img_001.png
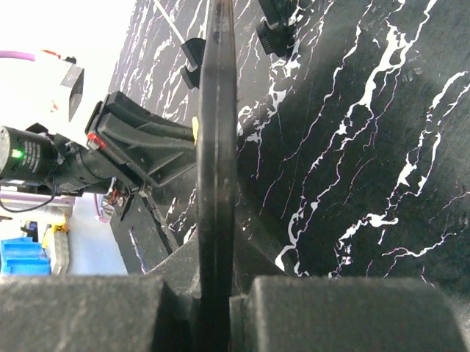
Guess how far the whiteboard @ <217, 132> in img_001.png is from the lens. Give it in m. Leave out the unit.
0.064
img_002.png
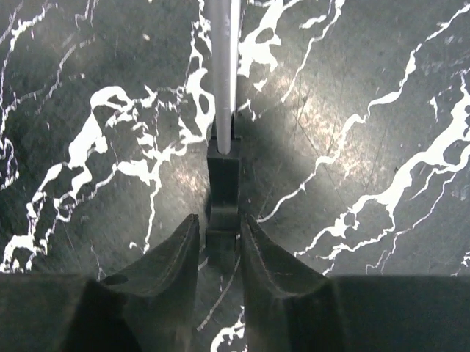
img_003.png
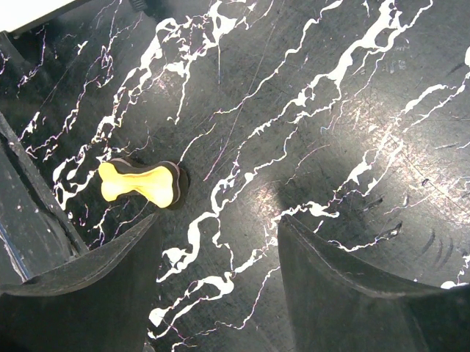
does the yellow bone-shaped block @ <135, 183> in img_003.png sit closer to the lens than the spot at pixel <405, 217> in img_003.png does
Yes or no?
no
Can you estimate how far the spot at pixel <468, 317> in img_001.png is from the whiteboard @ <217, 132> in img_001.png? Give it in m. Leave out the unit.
0.207
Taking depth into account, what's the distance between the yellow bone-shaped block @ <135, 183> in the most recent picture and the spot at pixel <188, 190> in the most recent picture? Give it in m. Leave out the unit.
0.044
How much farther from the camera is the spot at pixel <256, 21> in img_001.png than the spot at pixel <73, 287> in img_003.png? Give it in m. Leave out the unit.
0.318
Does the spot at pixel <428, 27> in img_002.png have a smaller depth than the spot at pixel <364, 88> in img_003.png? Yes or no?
yes
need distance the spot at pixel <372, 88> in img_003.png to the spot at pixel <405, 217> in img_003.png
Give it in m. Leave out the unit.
0.089
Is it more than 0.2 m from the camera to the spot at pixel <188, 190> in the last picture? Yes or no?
yes
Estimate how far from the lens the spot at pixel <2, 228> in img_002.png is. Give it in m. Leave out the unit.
0.180
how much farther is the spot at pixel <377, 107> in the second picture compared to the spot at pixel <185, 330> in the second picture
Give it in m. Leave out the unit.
0.051
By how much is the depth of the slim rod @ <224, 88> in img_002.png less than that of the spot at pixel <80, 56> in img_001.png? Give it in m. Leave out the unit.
0.624
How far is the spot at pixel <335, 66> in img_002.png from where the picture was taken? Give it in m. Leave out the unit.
0.152
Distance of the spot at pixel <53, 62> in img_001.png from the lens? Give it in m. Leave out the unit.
0.277
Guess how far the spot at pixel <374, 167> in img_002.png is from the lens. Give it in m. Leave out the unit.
0.159
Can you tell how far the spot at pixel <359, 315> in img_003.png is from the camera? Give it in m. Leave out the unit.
0.061
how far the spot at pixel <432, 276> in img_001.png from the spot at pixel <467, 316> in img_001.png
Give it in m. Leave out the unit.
0.027
